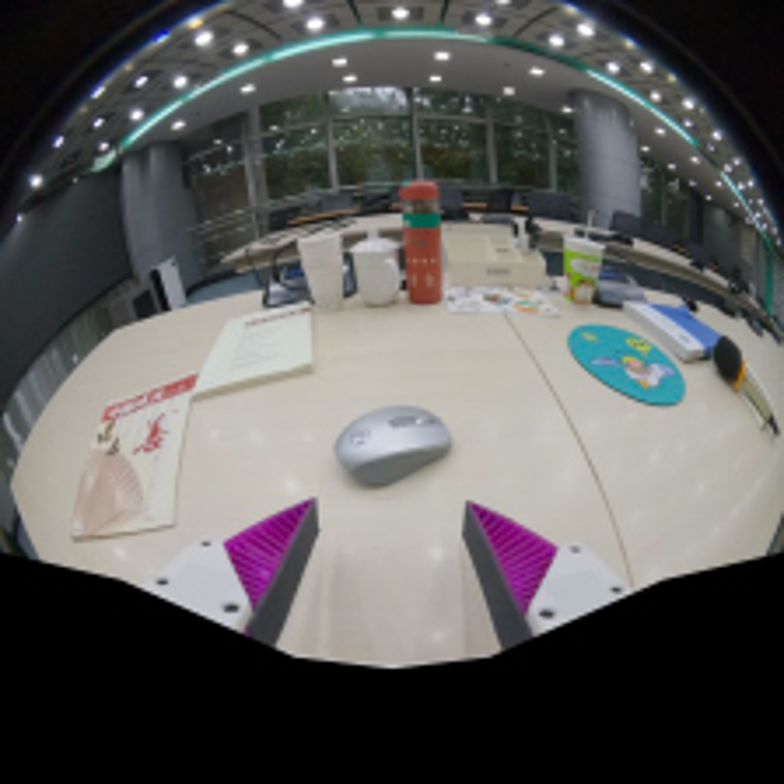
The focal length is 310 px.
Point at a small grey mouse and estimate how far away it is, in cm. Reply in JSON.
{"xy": [386, 446], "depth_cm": 23.7}
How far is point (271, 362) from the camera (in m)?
0.40
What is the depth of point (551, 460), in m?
0.24
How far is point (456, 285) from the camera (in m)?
0.61
